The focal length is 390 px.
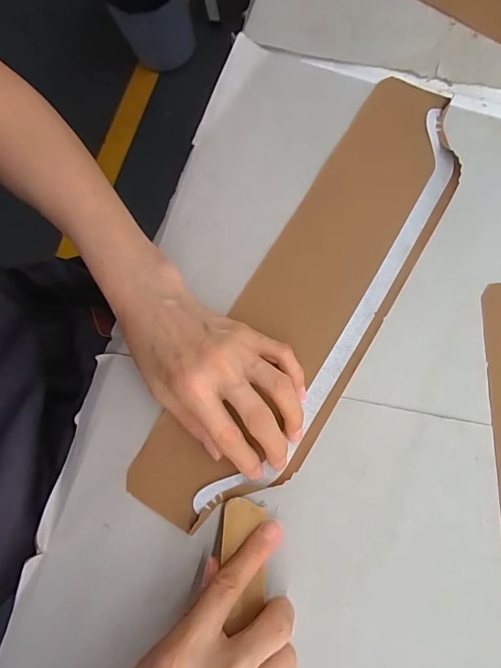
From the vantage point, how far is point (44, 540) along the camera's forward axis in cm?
28.7

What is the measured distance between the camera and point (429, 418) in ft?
0.897

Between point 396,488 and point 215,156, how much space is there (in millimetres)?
309

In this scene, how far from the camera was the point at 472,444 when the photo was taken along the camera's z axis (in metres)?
0.264

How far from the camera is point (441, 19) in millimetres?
356

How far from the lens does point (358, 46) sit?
354 millimetres

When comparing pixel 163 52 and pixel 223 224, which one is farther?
pixel 163 52

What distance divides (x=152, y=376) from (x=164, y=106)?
4.633 ft

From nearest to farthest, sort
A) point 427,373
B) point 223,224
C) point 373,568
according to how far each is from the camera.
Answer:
1. point 373,568
2. point 427,373
3. point 223,224

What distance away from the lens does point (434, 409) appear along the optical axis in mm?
274

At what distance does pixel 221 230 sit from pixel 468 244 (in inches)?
8.05

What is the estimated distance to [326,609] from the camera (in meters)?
0.253

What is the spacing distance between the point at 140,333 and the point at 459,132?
12.40 inches

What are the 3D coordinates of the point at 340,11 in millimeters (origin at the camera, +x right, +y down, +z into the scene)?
(89, -307, 370)

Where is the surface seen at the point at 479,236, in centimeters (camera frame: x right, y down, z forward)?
(19.1, -8.0, 30.2)

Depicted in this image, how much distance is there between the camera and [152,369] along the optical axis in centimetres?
26.7

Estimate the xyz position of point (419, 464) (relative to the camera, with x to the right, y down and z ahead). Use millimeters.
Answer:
(123, 95, 265)

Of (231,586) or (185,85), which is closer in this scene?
(231,586)

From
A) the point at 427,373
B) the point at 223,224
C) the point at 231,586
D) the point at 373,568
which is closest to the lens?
the point at 231,586

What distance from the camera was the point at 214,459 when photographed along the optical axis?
282mm

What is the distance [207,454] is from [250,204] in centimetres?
20.7

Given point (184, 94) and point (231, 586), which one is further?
point (184, 94)

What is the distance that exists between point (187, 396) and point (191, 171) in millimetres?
204
